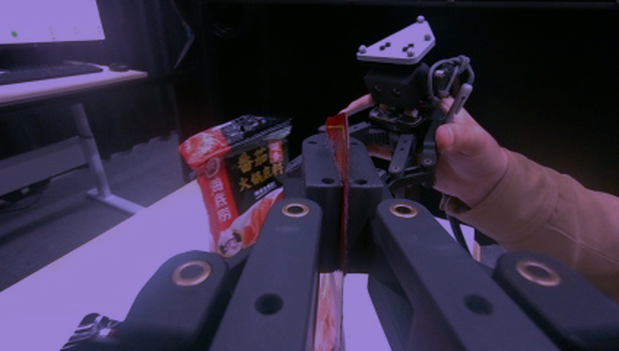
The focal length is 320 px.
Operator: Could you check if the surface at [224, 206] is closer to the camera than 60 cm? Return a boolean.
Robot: True
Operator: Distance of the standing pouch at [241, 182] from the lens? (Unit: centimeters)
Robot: 41.6
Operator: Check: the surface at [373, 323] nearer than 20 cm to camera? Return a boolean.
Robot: False
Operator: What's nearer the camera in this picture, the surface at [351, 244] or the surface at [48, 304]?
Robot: surface at [351, 244]
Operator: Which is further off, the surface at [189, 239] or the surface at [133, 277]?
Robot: surface at [189, 239]
